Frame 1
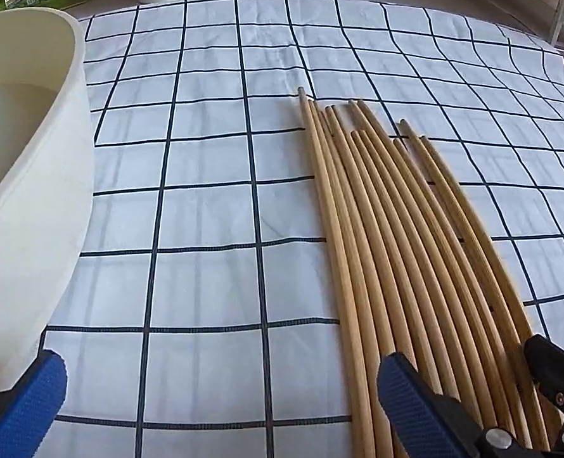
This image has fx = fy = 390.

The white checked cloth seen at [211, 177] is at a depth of 20 cm.
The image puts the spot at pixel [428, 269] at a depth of 17 cm.
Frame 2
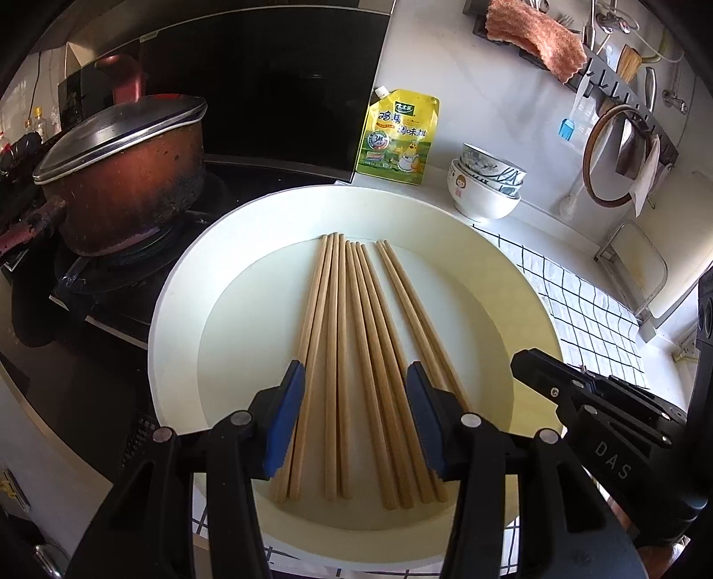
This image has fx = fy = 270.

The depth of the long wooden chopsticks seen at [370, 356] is 19 cm.
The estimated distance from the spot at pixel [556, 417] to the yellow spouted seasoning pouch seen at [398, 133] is 47 cm.
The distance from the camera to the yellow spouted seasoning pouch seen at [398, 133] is 41 cm.
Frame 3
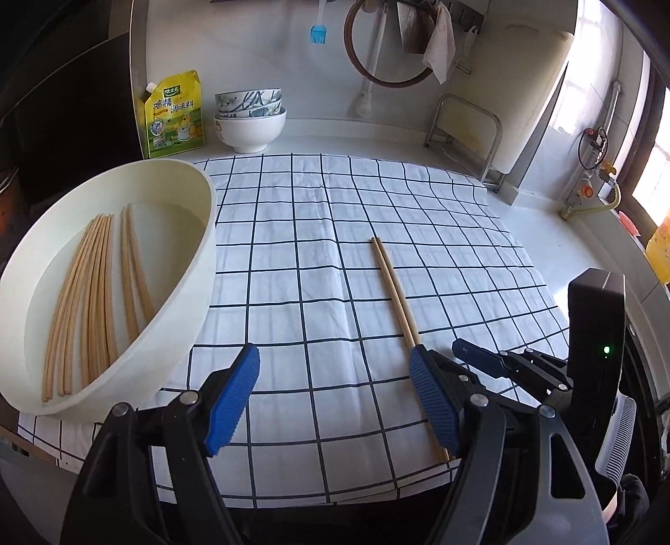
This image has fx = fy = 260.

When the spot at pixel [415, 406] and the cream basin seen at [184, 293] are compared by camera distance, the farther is the spot at pixel [415, 406].
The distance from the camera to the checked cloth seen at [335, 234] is 29 cm.
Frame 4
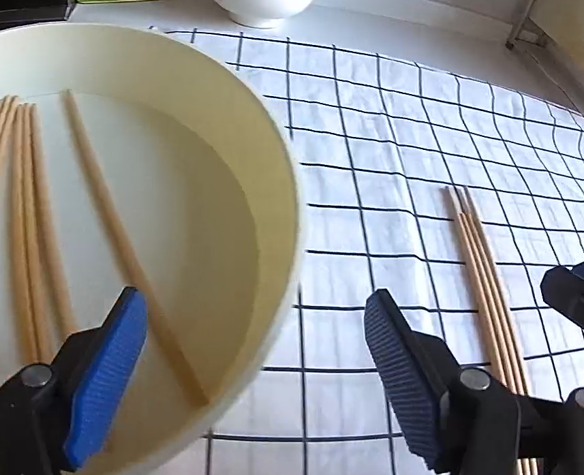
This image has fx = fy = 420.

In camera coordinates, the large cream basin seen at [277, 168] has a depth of 20 cm.
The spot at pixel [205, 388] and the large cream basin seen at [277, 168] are 11 cm apart.
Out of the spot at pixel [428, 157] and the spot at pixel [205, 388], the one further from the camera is the spot at pixel [428, 157].
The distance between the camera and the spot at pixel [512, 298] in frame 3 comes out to 27 cm.
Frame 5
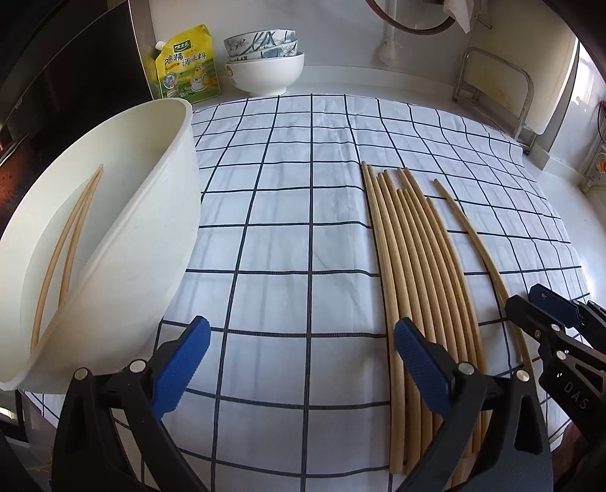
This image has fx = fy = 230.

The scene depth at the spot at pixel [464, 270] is 14 cm.
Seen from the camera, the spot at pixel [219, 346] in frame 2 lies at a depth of 18 cm.
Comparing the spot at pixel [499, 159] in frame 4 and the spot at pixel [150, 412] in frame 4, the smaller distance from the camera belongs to the spot at pixel [150, 412] in frame 4.
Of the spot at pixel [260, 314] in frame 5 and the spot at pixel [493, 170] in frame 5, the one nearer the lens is the spot at pixel [260, 314] in frame 5.
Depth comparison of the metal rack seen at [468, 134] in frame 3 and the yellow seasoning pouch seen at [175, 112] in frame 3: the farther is the metal rack.
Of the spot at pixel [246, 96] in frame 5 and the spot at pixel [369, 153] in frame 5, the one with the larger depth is the spot at pixel [246, 96] in frame 5.
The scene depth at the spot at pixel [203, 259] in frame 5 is 15 cm.
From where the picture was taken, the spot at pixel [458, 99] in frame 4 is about 40 cm away.
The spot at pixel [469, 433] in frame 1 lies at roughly 7 cm from the camera.
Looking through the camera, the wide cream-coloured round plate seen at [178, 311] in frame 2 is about 14 cm away.
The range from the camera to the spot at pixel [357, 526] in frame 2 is 12 cm.
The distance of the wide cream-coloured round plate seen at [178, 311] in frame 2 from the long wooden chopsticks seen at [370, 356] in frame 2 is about 13 cm.
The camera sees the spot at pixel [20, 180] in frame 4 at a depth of 21 cm.
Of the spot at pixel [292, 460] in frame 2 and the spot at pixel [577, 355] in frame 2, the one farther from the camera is the spot at pixel [577, 355] in frame 2.
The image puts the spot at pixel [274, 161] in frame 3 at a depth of 36 cm.
